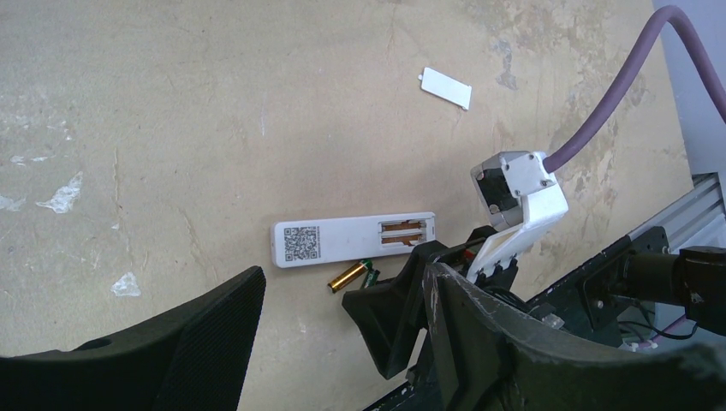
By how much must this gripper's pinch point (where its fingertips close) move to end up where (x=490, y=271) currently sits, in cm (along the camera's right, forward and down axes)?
(8.2, 7.5, 1.4)

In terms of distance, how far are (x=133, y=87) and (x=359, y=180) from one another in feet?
0.607

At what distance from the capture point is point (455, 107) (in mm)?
384

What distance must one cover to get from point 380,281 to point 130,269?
0.643 feet

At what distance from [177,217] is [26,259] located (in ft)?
0.292

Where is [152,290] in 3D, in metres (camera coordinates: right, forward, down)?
(-0.154, 0.259, 0.058)

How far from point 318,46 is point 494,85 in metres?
0.205

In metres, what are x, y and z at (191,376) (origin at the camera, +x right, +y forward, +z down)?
(-0.038, 0.079, 0.036)

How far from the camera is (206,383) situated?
86 millimetres

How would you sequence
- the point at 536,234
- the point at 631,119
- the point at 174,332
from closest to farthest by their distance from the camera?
1. the point at 174,332
2. the point at 536,234
3. the point at 631,119

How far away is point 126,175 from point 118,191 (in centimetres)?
1.2

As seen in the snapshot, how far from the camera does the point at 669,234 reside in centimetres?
55.1

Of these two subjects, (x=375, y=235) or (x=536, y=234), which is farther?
(x=375, y=235)

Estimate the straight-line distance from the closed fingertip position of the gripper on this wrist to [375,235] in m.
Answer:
0.166

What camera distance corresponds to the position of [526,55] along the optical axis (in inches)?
17.11

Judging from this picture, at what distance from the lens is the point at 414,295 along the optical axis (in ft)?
0.734

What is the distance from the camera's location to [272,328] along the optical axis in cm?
29.5

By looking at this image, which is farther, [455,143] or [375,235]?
[455,143]

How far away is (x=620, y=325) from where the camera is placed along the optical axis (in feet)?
1.605

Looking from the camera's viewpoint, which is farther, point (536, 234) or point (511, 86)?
point (511, 86)

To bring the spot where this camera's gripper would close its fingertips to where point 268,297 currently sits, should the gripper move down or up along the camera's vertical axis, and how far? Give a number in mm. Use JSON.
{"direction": "down", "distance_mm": 47}

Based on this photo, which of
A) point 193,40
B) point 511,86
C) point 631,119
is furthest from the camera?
point 631,119

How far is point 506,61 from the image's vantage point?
420mm

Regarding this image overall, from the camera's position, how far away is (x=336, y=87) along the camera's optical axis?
326 mm

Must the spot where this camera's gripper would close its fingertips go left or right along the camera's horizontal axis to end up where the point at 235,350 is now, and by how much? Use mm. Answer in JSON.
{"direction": "left", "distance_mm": 31}

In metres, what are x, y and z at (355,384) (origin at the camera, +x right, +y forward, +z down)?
(-0.012, 0.325, 0.156)

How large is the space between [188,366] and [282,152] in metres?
0.241
